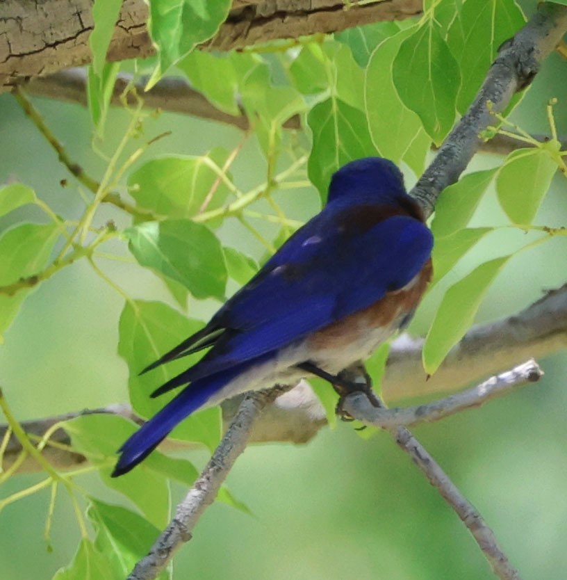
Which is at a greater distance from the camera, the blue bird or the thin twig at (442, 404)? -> The blue bird.
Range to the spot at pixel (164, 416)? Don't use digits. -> Five hundred two millimetres.
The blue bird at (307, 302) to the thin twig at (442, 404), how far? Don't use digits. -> One hundred thirty-nine millimetres.
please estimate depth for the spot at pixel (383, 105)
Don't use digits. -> Four hundred ninety-nine millimetres.
